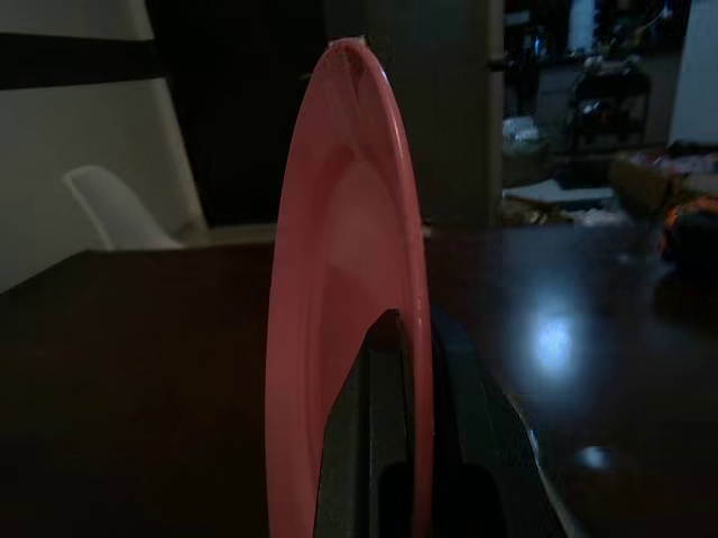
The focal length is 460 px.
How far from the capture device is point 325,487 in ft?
0.209

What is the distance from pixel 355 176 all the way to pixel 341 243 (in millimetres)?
29

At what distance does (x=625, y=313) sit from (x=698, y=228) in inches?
5.15

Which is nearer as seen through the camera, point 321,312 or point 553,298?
point 321,312

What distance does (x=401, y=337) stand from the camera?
87mm

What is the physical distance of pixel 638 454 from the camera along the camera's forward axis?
0.280 m

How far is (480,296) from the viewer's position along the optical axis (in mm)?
471

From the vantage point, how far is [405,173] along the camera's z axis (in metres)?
0.079

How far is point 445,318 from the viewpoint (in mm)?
89

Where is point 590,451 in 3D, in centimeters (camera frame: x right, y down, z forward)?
(14.6, 11.8, 28.6)

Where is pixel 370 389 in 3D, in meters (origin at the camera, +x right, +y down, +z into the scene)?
(0.002, 0.021, 0.076)

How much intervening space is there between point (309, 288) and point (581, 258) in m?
0.415

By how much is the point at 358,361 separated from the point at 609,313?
409 mm

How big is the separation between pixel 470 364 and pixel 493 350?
1.087 feet

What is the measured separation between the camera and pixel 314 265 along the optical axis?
0.655 ft

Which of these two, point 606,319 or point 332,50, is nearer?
point 332,50

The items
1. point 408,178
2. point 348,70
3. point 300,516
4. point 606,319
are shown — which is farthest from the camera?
point 606,319

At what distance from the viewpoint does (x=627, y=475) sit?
0.268m

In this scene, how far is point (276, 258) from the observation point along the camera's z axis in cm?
20.7

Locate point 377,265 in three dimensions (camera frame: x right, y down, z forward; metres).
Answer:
(0.005, 0.000, 0.134)

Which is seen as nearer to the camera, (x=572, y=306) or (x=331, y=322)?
(x=331, y=322)

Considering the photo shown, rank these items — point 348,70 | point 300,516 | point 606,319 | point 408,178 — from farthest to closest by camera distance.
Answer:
1. point 606,319
2. point 300,516
3. point 348,70
4. point 408,178

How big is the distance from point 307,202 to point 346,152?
0.044 metres
